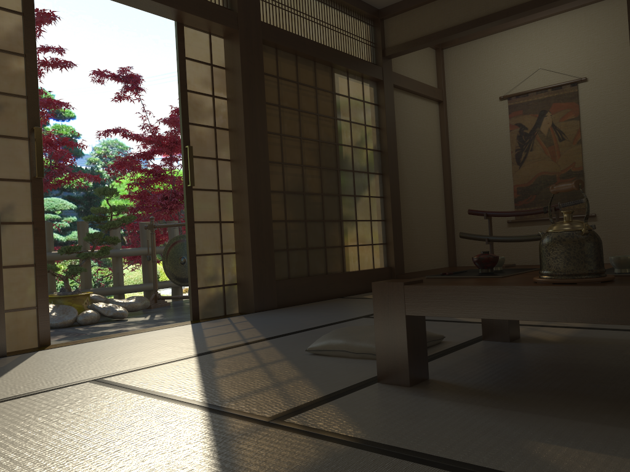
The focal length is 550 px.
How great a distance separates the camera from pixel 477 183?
6683 millimetres

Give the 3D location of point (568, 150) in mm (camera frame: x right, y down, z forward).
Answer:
(2774, -940, 5977)

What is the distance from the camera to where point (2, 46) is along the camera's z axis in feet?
10.4

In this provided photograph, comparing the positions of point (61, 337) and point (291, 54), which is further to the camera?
point (291, 54)

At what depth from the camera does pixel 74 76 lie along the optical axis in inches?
382

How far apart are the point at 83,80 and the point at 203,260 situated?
7189 millimetres

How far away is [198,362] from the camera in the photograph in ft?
7.99

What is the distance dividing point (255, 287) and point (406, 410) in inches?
110

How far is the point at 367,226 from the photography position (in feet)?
18.5

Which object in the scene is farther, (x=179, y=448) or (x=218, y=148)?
(x=218, y=148)

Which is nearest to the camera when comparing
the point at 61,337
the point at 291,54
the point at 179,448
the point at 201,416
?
the point at 179,448

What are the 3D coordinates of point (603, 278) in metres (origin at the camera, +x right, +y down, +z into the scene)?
(0.80, 0.12, 1.52)

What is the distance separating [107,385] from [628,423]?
1737 millimetres

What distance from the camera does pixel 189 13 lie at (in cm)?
395

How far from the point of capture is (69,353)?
2871mm

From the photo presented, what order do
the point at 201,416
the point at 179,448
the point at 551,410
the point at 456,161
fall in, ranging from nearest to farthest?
the point at 179,448 → the point at 551,410 → the point at 201,416 → the point at 456,161

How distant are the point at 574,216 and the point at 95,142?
26.2 ft

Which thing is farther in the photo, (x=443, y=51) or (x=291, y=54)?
(x=443, y=51)

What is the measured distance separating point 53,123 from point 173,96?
2279 mm

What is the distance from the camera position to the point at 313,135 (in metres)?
5.05

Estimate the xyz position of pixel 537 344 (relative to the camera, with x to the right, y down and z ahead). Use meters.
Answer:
(0.98, 0.48, 2.40)

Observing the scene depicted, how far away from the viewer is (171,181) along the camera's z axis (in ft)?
25.7

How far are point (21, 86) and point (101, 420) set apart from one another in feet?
7.88
